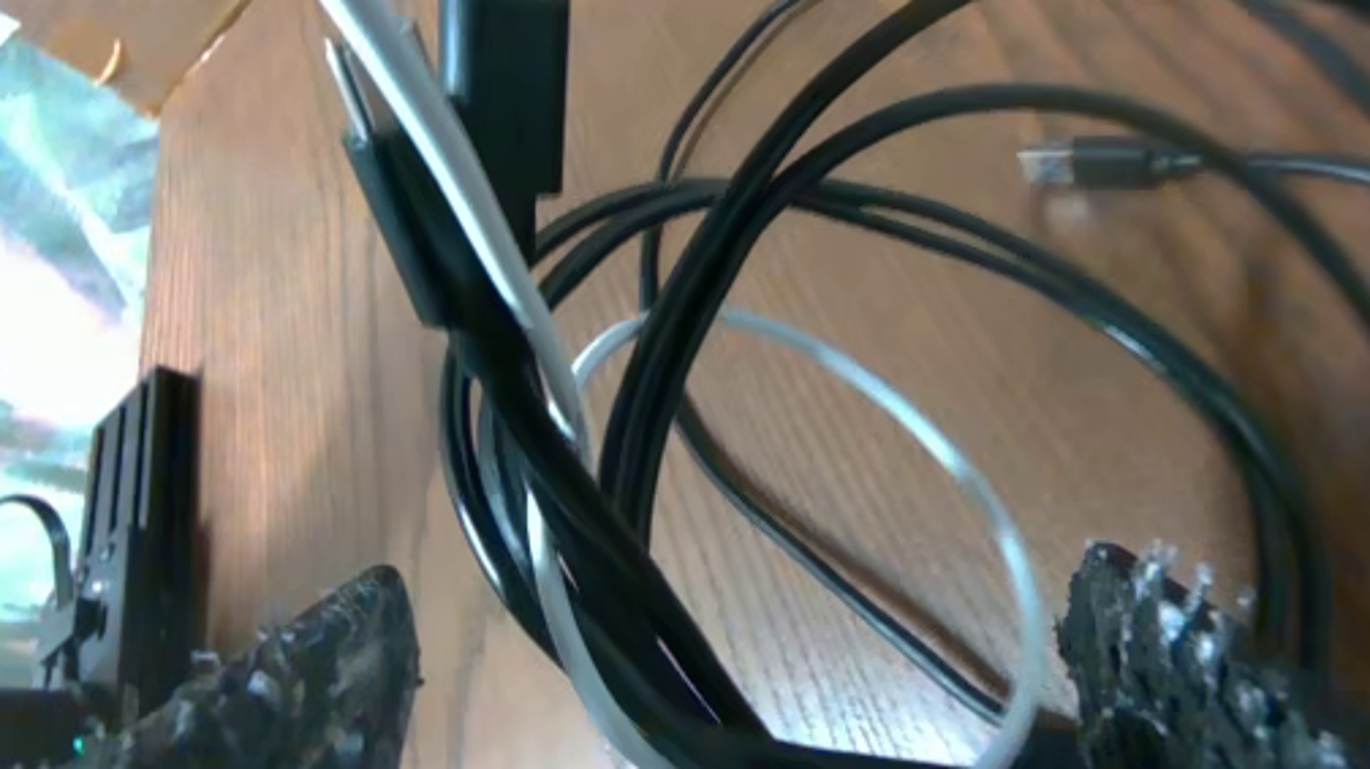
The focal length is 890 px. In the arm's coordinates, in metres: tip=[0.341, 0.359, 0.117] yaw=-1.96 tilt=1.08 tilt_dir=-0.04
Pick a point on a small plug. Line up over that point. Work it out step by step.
Small plug: pixel (1094, 167)
Where the gripper would land: (1032, 753)
Offset right in the picture ~ 0.042 m
Offset up in the picture ~ 0.134 m
Picture right, in the arm's axes = (cos(yaw), sin(yaw)) = (cos(-1.96), sin(-1.96)) = (-0.379, -0.925)
Picture up, in the arm's axes = (-sin(yaw), cos(yaw)) = (0.925, -0.379)
Move = offset right * picture right + offset up * picture up = 0.042 * (-0.379, -0.925) + 0.134 * (0.925, -0.379) = (0.108, -0.090) m
Target = tip + move = (0.341, 0.359) + (0.108, -0.090) = (0.449, 0.269) m
Length of the move = sqrt(0.108**2 + (-0.090)**2) = 0.141 m
Lined up already (within 0.02 m)? 0.141 >= 0.02, so no
